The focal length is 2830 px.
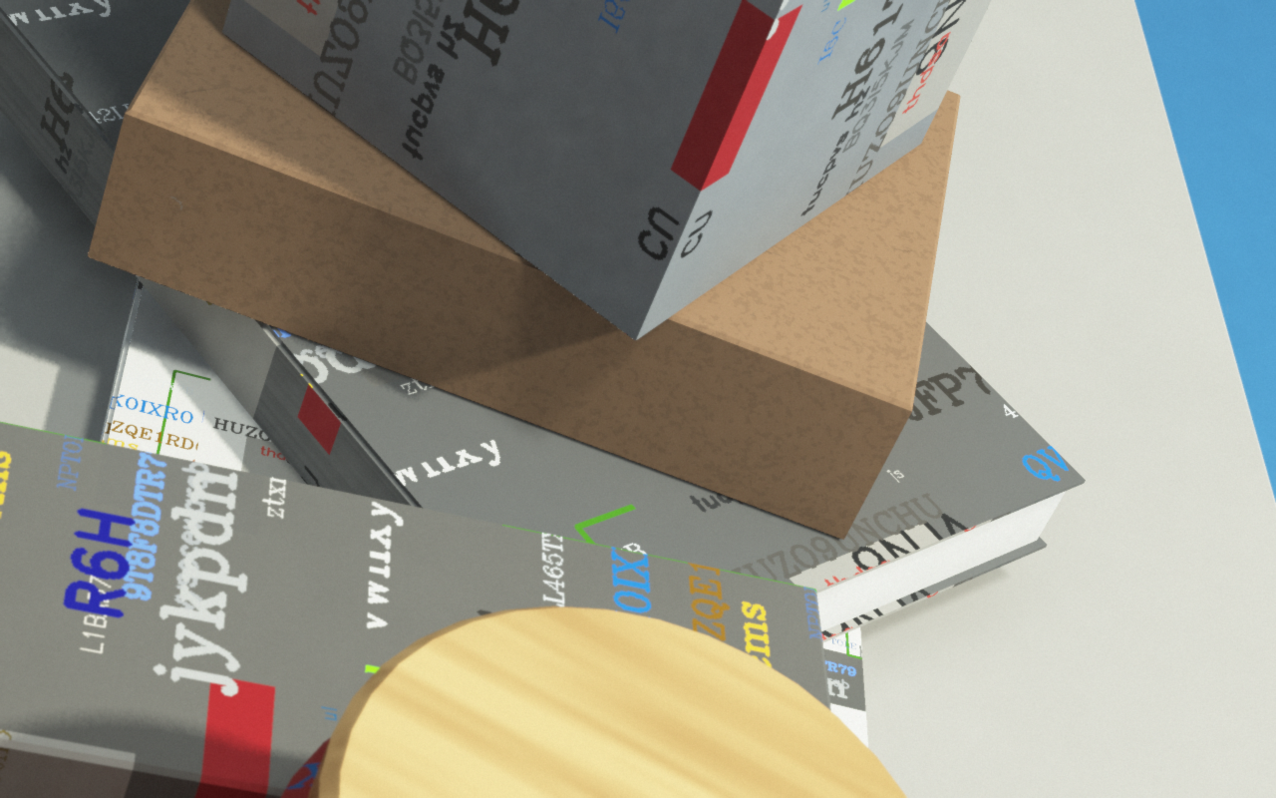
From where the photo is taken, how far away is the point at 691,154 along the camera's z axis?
0.50 meters

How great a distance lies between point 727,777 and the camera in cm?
34.7

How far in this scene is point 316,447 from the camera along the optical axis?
0.55 meters

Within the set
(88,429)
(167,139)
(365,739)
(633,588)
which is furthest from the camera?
(88,429)

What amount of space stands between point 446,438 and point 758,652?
0.381 ft

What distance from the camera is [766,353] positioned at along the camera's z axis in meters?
0.54

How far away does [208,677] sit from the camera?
408 millimetres

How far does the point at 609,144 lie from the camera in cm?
50.7

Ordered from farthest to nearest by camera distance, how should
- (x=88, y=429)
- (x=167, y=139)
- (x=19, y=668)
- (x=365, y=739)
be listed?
(x=88, y=429) → (x=167, y=139) → (x=19, y=668) → (x=365, y=739)

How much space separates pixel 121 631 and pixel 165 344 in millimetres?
169

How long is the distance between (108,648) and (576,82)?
0.15 m

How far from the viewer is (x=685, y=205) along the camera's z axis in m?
0.50

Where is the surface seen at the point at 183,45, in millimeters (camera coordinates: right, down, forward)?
(-88, -68, 545)

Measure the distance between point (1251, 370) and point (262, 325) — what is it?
1.37m

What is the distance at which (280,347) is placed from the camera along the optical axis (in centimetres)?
55.0

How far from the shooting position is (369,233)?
533mm

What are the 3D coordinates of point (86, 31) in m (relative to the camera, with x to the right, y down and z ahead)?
(-0.117, -0.078, 0.601)

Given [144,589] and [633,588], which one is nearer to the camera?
[144,589]

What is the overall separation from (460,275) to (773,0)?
3.69 inches

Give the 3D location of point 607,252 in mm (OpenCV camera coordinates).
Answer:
(-6, -27, 518)

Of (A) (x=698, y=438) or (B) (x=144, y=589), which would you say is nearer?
(B) (x=144, y=589)

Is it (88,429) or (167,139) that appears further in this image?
(88,429)
